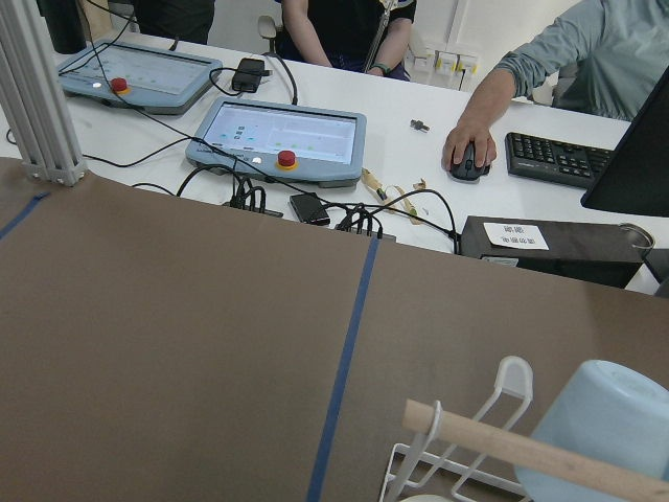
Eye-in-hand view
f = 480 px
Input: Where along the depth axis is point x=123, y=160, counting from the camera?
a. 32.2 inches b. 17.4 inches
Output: a. 32.2 inches
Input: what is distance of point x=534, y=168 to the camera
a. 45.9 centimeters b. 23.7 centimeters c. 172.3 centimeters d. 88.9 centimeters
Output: d. 88.9 centimeters
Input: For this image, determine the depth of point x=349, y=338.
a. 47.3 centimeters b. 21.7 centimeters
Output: a. 47.3 centimeters
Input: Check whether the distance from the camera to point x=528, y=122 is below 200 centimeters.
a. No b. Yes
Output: b. Yes
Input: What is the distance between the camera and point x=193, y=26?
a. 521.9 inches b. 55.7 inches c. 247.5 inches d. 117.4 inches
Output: b. 55.7 inches
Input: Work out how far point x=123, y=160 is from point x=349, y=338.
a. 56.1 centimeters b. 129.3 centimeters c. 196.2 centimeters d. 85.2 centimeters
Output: a. 56.1 centimeters
